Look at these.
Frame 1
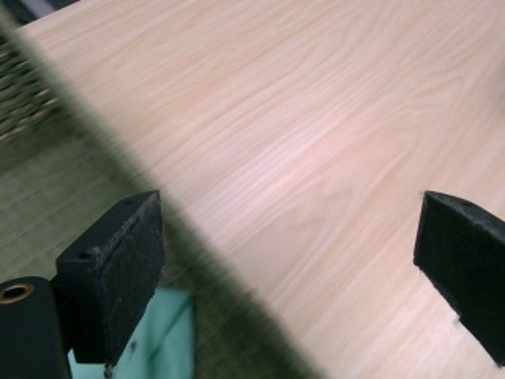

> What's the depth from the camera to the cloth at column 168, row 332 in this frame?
Approx. 8.6 inches.
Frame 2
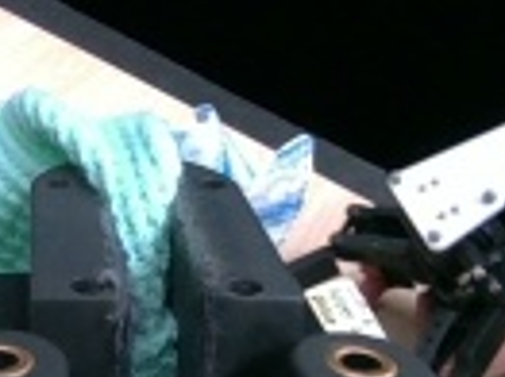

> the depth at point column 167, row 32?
Approx. 59.7 inches.
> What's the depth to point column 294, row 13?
Approx. 54.2 inches.
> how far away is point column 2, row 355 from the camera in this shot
Approx. 2.7 inches.
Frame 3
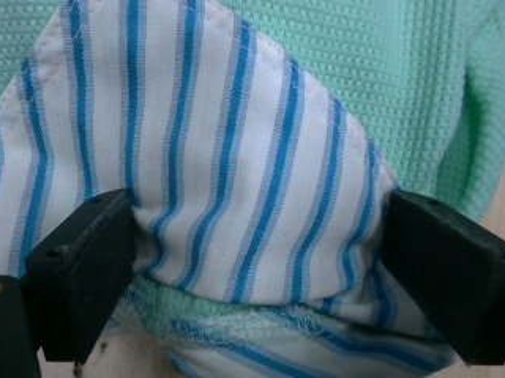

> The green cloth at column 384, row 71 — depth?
Approx. 3.7 inches.
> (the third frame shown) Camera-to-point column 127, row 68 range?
Approx. 3.1 inches.
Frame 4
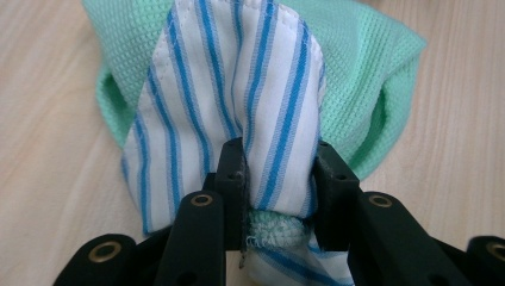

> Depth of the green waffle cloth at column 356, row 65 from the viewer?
Approx. 4.0 inches.
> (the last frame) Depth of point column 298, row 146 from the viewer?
Approx. 3.3 inches.
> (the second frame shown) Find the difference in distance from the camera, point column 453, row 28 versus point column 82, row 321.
Approx. 47.1 inches.
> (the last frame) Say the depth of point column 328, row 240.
Approx. 3.1 inches.
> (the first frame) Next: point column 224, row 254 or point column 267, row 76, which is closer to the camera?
Point column 224, row 254.
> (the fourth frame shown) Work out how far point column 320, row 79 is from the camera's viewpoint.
Approx. 3.6 inches.
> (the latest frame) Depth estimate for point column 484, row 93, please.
Approx. 6.2 inches.
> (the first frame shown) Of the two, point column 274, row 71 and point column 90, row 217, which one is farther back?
Point column 274, row 71.
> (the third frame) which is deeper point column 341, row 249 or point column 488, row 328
Point column 341, row 249.
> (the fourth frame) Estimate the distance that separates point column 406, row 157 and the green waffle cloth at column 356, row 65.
Approx. 2.8 inches.
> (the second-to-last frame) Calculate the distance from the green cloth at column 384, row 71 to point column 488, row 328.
Approx. 2.6 inches.
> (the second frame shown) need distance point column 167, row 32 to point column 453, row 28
Approx. 19.5 inches.
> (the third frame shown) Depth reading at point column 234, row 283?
Approx. 3.3 inches.
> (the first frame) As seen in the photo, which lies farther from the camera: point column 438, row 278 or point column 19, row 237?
Point column 19, row 237.
